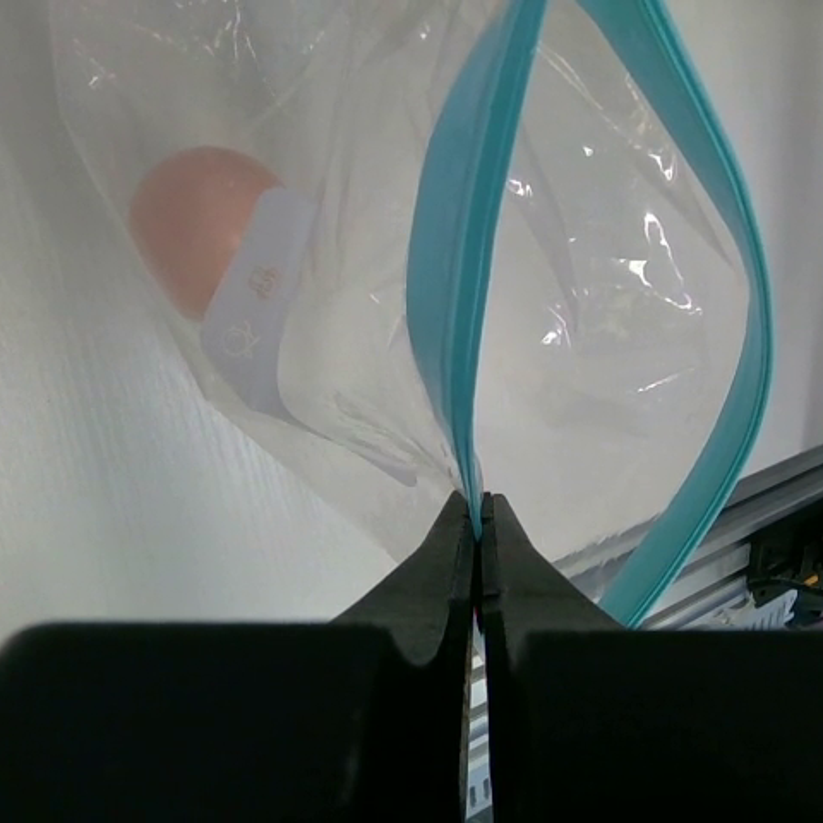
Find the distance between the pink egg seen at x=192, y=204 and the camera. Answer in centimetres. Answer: Approx. 24.1 centimetres
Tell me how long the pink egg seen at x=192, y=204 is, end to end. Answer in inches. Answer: Approx. 2.1 inches
